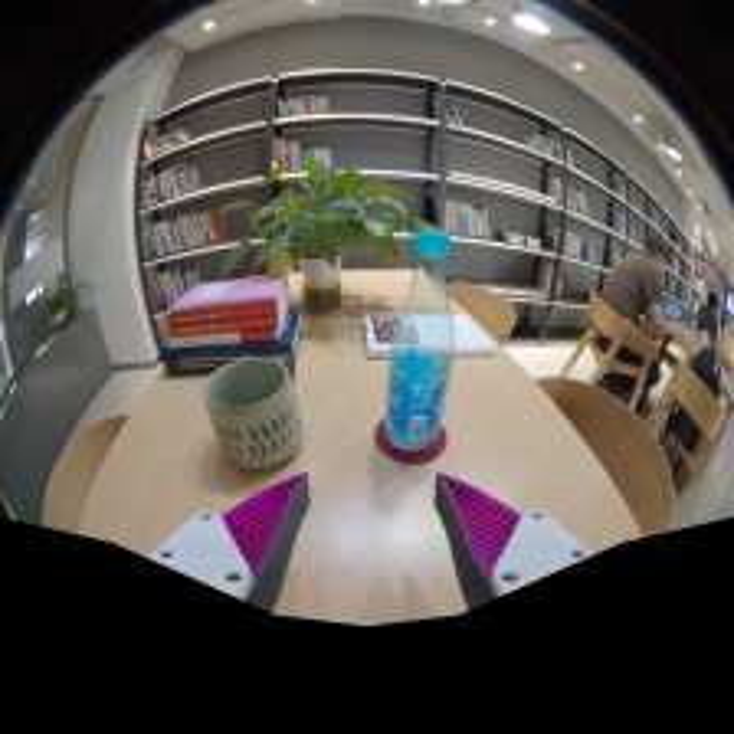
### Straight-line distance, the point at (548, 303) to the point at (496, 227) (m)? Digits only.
0.73

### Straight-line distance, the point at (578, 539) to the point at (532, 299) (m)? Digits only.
2.13

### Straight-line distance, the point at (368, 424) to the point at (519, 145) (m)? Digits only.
2.14

